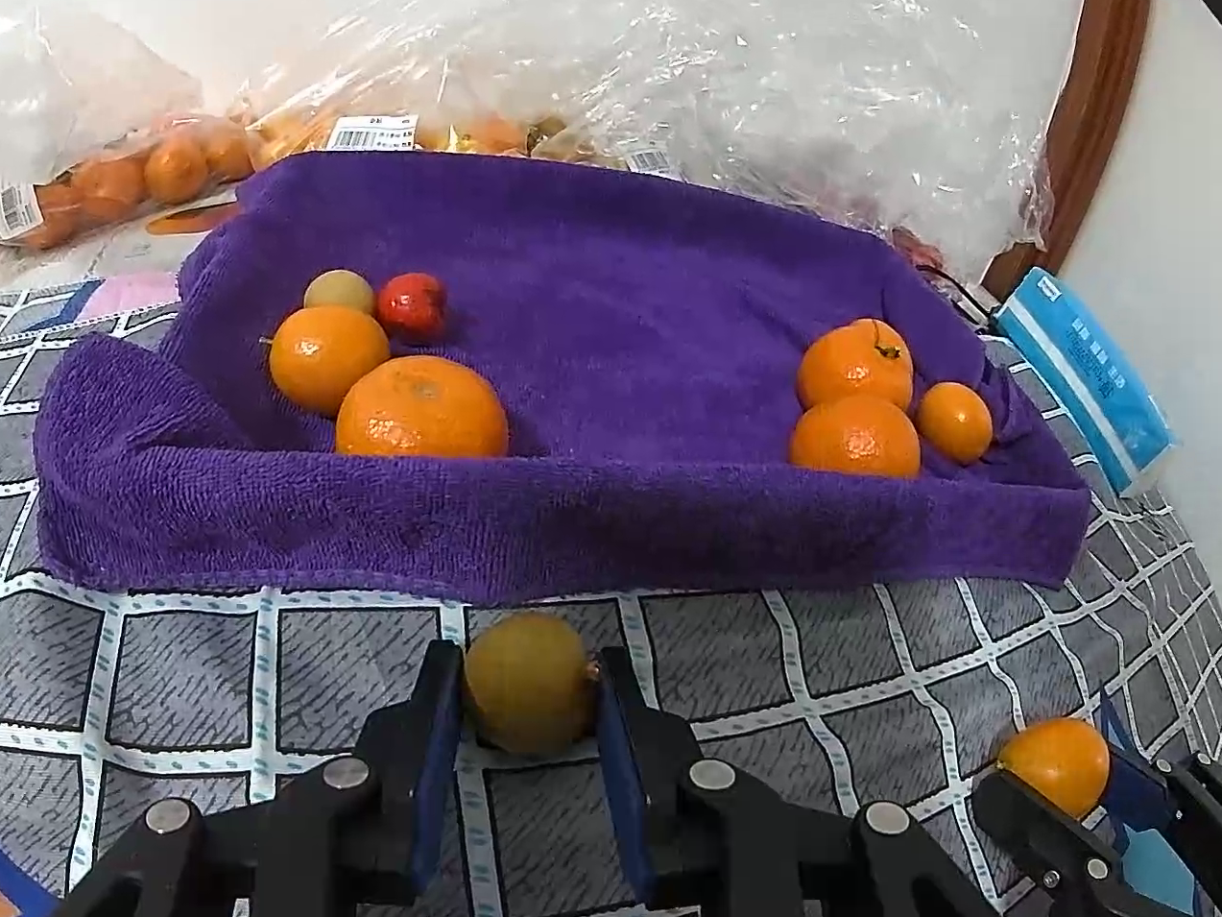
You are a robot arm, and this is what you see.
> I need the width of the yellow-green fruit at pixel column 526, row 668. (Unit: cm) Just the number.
2.3
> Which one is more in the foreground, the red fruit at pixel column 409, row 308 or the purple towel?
red fruit
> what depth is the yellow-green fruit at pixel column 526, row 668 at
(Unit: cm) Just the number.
10.6
